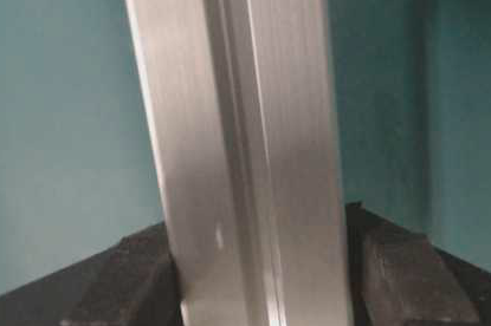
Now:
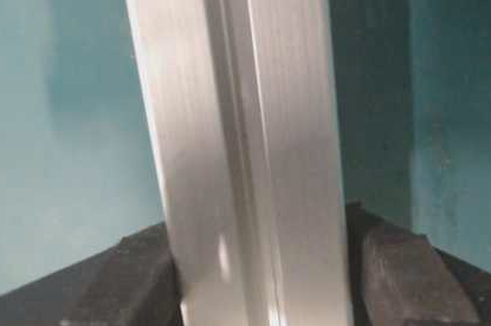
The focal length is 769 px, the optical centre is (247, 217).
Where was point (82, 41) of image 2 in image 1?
[101, 27]
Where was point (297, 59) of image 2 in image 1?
moved
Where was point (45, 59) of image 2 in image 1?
[71, 42]
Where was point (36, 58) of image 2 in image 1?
[63, 42]
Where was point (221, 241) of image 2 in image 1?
moved
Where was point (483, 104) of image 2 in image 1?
[431, 74]
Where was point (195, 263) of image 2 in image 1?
moved
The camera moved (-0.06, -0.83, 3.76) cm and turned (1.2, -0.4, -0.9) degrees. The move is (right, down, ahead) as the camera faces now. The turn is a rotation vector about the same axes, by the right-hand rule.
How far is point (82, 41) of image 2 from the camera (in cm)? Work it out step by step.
Same point in image 1: (101, 27)
Lens distortion: small
Without the rotation = (101, 27) rotated by (-1.2, 0.4, 0.9) degrees = (110, 42)
Parallax in x = 110 - 82 = 28 px
Pixels from centre = 110 - 247 = -137 px
Depth = (focal length * move right - pixels from centre * move ahead) / parallax = (769 * (-0.06) - (-137) * 3.76) / 28 = (-46.14 - (-515.12)) / 28 = 468.98 / 28 = 16.7 cm
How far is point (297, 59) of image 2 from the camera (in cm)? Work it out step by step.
Same point in image 1: it moved, so can't triangulate
Depth ~ 11.8 cm
